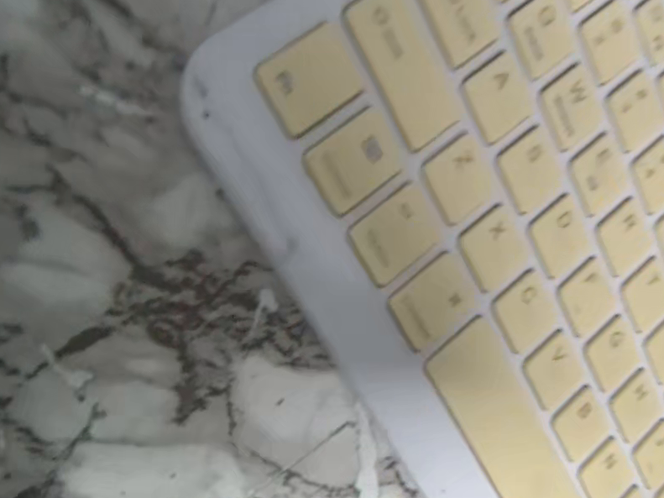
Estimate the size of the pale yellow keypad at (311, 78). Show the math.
Actual span ≈ 1.9 cm
Edge pixels: (271, 105), (350, 54)
Apparent span = √((350 - 271)² + (105 - 54)²) = 94 px
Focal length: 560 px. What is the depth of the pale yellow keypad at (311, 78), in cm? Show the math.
Distance = focal length · actual span / apparent span = 560 · 1.9 / 94 = 11.3 cm
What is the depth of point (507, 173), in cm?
13.2
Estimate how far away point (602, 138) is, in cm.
14.2
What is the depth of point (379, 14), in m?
0.116
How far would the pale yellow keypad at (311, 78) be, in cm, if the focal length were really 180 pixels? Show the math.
Distance = focal length · actual span / apparent span = 180 · 1.9 / 94 = 3.6 cm
